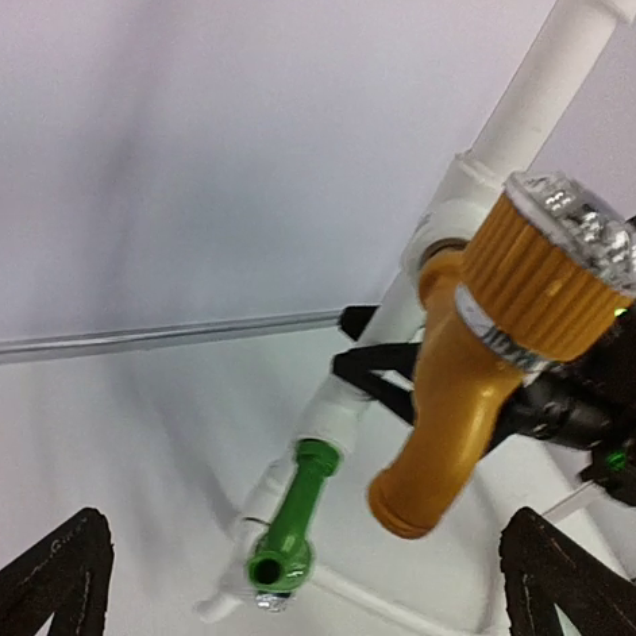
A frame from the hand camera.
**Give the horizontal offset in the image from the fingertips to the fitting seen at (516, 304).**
right: 0.045 metres

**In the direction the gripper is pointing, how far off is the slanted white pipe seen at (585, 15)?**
0.105 metres

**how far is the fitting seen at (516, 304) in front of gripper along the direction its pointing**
0.023 metres

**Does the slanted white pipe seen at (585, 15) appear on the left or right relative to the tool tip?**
right

